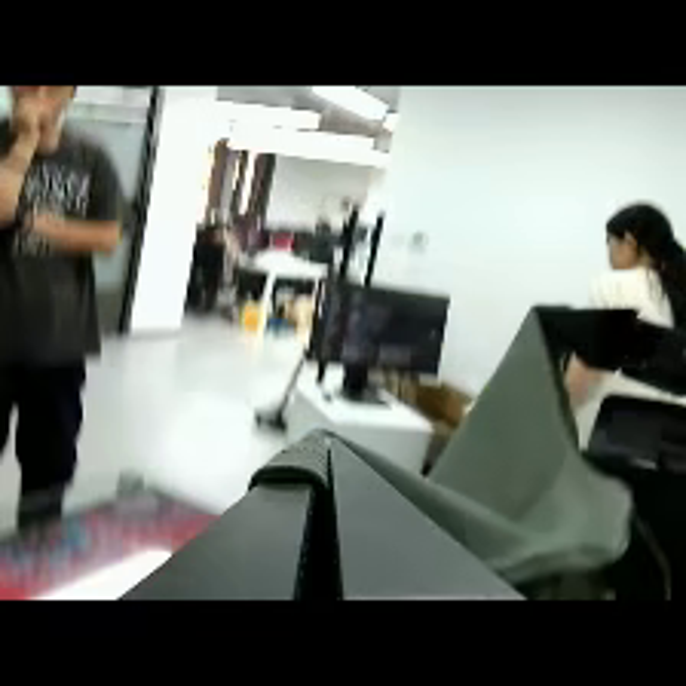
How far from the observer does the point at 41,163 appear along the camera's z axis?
1.576 metres

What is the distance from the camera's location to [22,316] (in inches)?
64.54

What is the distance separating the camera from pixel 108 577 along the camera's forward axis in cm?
121.8

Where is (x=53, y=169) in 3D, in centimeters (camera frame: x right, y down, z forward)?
(-57.6, -40.1, 159.2)

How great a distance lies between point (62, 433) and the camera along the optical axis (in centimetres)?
183.9

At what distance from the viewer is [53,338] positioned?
1686mm

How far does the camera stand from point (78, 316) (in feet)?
5.646

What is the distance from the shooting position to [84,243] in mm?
1652

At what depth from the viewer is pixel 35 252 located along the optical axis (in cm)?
160.8

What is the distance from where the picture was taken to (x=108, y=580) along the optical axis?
47.62 inches
